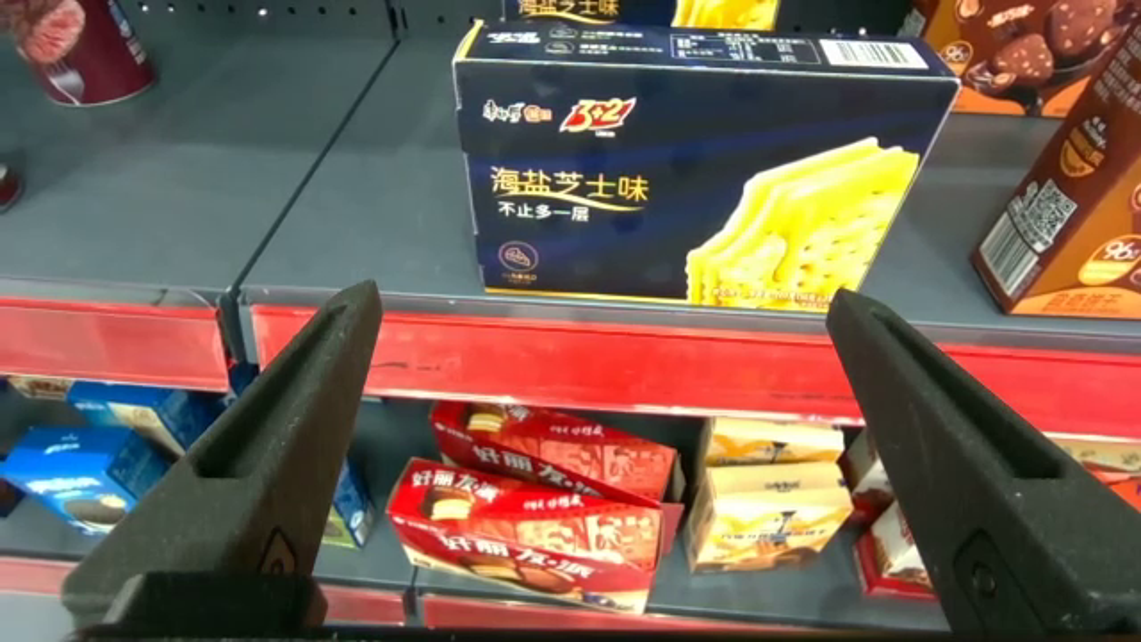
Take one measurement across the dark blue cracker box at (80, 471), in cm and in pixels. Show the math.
Actual size ≈ 8.8 cm
Edge pixels: (55, 508), (112, 426)
Size in the image = √((112 - 55)² + (508 - 426)²) = 100 px
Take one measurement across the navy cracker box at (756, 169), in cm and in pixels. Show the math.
Actual size ≈ 15.2 cm
Edge pixels: (466, 155), (913, 178)
Size in the image = √((913 - 466)² + (178 - 155)²) = 448 px
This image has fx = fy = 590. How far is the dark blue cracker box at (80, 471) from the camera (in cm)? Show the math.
Depth = focal length · actual size / size in the image = 590 · 8.8 / 100 = 51.9 cm
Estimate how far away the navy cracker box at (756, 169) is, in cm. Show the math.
Depth = focal length · actual size / size in the image = 590 · 15.2 / 448 = 20.0 cm
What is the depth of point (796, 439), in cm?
50.0
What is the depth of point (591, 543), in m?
0.473
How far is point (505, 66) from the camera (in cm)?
18.0
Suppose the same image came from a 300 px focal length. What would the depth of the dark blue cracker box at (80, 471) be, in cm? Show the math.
Depth = focal length · actual size / size in the image = 300 · 8.8 / 100 = 26.4 cm
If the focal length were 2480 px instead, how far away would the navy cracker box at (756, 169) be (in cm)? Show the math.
Depth = focal length · actual size / size in the image = 2480 · 15.2 / 448 = 84.1 cm
